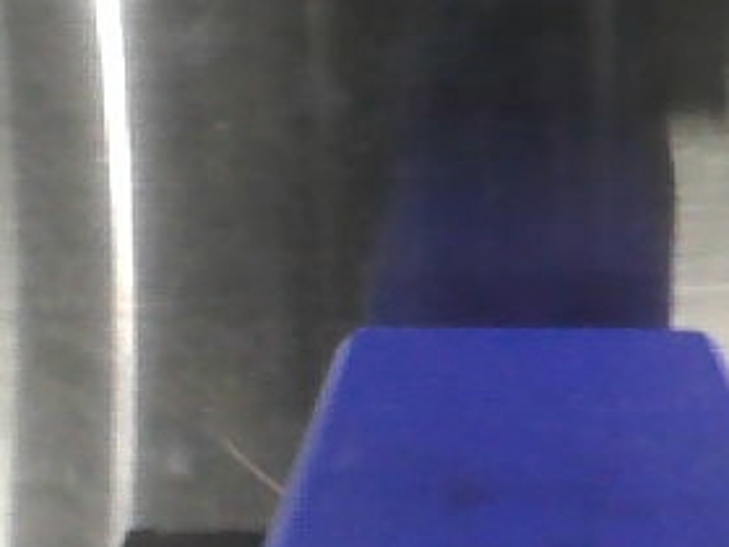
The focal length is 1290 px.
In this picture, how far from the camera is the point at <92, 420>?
I'd estimate 17.5 centimetres.
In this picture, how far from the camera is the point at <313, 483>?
I'd estimate 9.7 centimetres.
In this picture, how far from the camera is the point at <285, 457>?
I'd estimate 17.2 centimetres.
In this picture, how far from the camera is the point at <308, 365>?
I'd estimate 16.9 centimetres.
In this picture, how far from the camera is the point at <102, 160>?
I'd estimate 16.7 centimetres.
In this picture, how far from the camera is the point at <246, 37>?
I'd estimate 16.1 centimetres.
